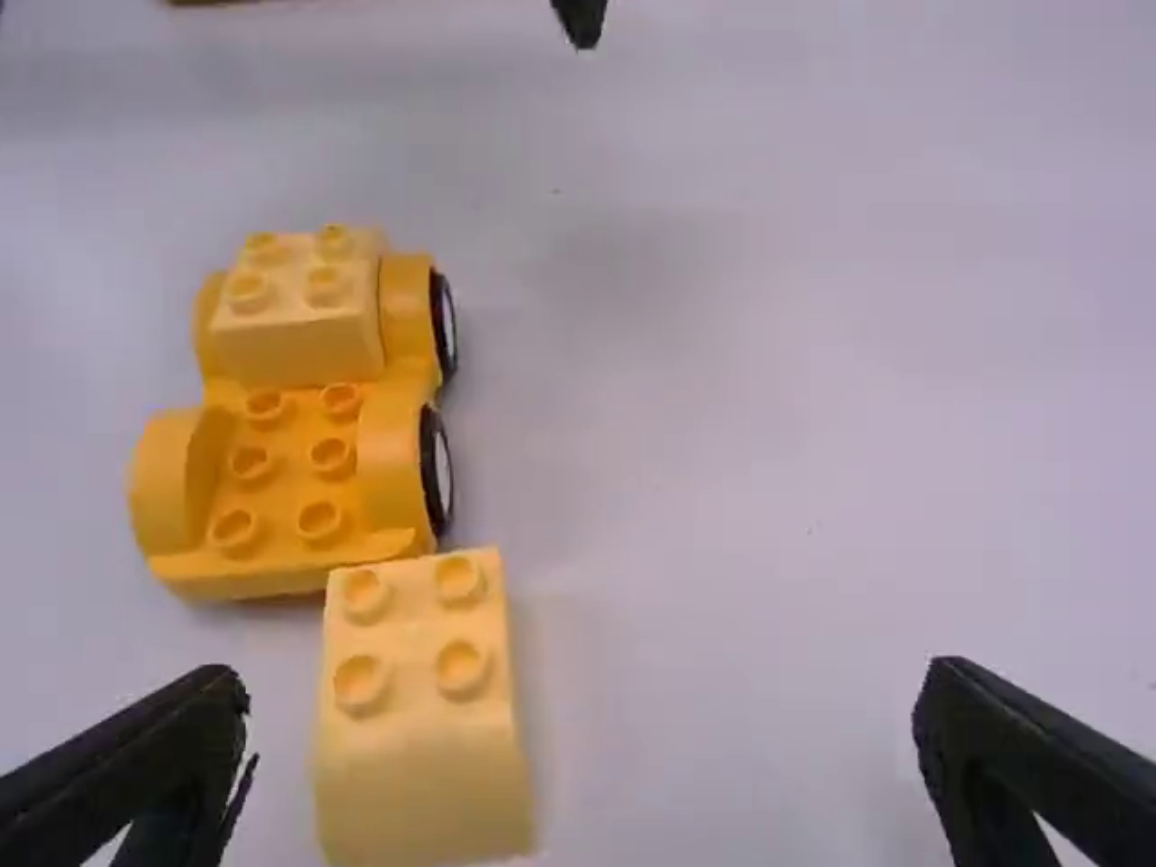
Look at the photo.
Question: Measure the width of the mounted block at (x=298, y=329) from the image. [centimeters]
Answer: 3.4 cm, roughly.

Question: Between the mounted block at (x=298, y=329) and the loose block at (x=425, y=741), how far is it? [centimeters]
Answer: The distance is about 9.0 cm.

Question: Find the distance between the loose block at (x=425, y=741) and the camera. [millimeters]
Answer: Somewhere near 113 mm.

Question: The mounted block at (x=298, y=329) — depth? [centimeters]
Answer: Approximately 15.2 cm.

